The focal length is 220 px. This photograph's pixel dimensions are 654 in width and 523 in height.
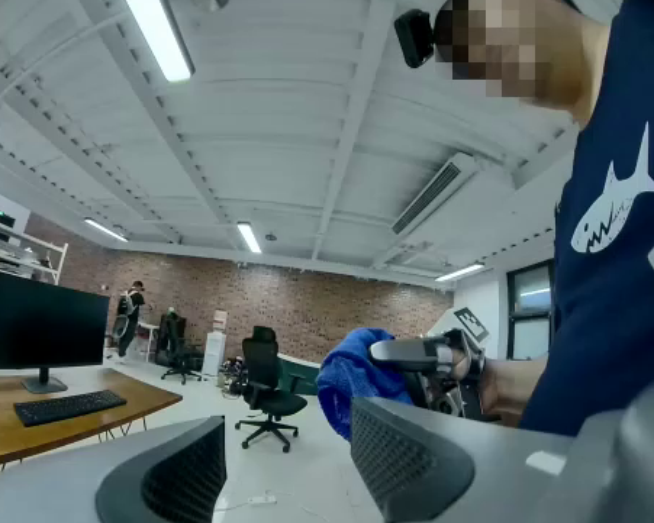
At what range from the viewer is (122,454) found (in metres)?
0.03

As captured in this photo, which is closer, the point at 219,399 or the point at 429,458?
the point at 429,458

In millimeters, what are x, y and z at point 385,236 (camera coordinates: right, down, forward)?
(987, -427, 3792)

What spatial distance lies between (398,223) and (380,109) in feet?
5.17

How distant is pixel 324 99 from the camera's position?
164.9 cm

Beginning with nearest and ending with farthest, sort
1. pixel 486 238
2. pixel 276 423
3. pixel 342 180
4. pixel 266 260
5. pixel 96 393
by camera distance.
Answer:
pixel 96 393 < pixel 276 423 < pixel 342 180 < pixel 486 238 < pixel 266 260

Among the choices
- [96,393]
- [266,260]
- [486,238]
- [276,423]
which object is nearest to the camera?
[96,393]

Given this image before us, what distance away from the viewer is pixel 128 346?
2.82 m

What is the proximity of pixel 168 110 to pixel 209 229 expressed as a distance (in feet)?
9.13

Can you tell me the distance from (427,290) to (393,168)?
3712 mm

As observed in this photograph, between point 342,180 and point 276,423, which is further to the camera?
point 342,180

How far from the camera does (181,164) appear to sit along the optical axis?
2.06 meters

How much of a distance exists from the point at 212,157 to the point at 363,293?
12.853 ft

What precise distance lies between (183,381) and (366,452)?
12.853 feet

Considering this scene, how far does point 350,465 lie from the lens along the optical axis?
148.4 cm

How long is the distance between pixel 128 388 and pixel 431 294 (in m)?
5.71

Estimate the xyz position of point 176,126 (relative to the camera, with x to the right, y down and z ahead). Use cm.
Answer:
(-143.0, -144.0, 175.7)

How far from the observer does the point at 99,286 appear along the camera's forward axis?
367.4 centimetres

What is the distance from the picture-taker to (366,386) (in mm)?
185

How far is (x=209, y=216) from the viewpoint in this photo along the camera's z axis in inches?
141.21

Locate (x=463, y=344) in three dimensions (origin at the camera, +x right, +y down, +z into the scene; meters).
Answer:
(0.161, 0.089, 0.229)

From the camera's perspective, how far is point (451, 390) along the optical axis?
0.21 metres
